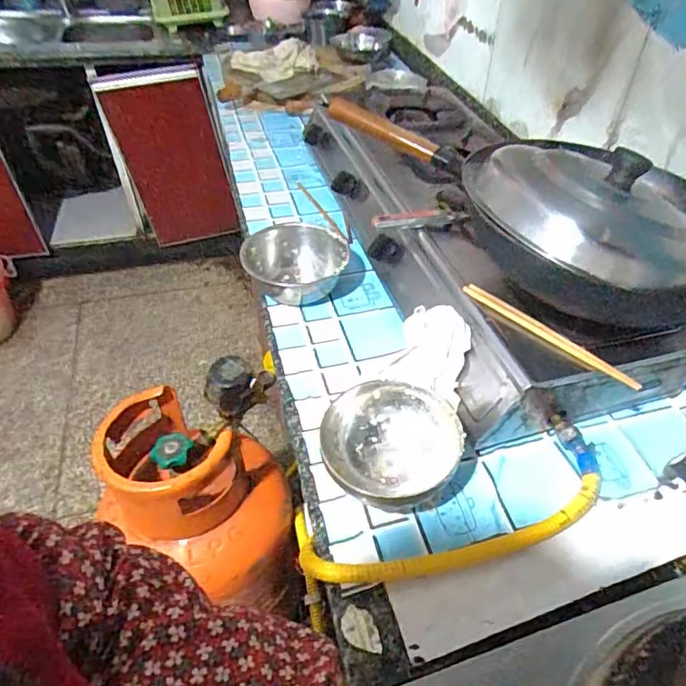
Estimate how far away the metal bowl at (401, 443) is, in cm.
59.6
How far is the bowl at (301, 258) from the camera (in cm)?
84.7
